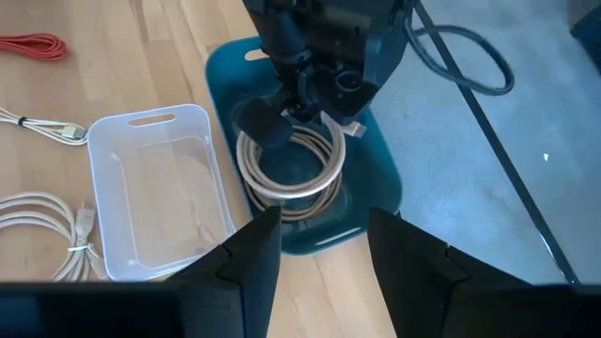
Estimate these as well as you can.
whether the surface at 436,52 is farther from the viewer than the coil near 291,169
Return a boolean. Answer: true
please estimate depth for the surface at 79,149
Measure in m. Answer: 0.420m
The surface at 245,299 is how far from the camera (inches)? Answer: 2.4in
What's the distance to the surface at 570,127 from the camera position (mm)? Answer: 1846mm
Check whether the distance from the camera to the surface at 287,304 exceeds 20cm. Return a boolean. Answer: true
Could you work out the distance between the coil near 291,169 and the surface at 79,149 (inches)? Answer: 11.7in
